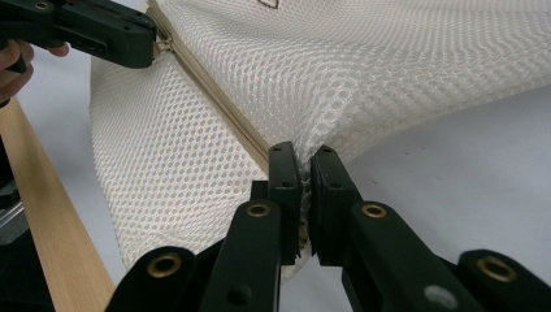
Prompt: Which is at a greater distance from the camera, pixel x=57, y=222 or pixel x=229, y=109? Use a full sentence.
Response: Seen from the camera, of pixel x=57, y=222 and pixel x=229, y=109 the further one is pixel x=57, y=222.

Prompt: I'd like to know which is nearer the camera: pixel x=309, y=117 or pixel x=267, y=60. Use a full sentence.
Response: Between pixel x=309, y=117 and pixel x=267, y=60, the lens is nearest to pixel x=309, y=117.

Prompt: Checking: how far is pixel x=520, y=238 from pixel x=356, y=150? Use a full sentence.
Response: The actual distance between pixel x=520, y=238 and pixel x=356, y=150 is close to 0.095 m.

Prompt: Under 0.08 m from the camera, pixel x=412, y=151?
Response: No.

Prompt: Tell me how far into the scene pixel x=356, y=150 sits, measured from the camera. Use a full sentence.
Response: In camera coordinates, pixel x=356, y=150 has a depth of 0.133 m.

Prompt: At what distance from the camera does pixel x=520, y=238 appear? Use a full sentence.
Response: The distance from the camera to pixel x=520, y=238 is 0.140 m.

